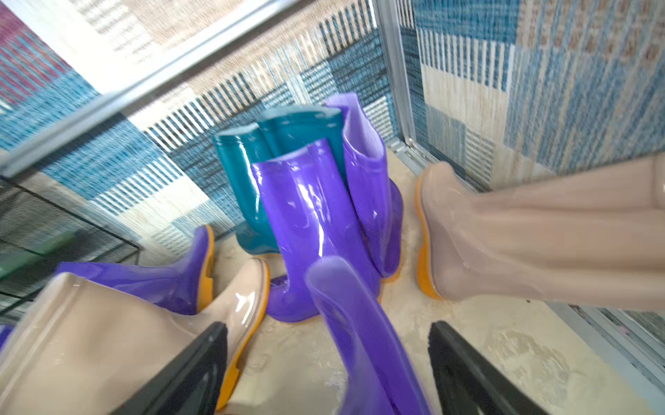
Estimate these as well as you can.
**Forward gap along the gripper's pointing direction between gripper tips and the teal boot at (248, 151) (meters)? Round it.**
about 0.33 m

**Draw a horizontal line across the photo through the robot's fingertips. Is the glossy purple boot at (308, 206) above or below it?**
above

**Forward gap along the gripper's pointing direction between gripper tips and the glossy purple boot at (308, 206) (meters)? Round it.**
about 0.25 m

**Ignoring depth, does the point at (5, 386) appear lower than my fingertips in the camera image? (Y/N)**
Y

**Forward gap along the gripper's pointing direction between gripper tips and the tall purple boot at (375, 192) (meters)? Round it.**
about 0.17 m

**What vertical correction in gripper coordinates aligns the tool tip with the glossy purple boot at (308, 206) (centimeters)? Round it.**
down 7 cm

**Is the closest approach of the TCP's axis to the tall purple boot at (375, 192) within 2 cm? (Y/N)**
N

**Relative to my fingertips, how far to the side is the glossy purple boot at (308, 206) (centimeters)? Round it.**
left 3 cm

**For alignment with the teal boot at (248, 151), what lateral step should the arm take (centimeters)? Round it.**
left 14 cm

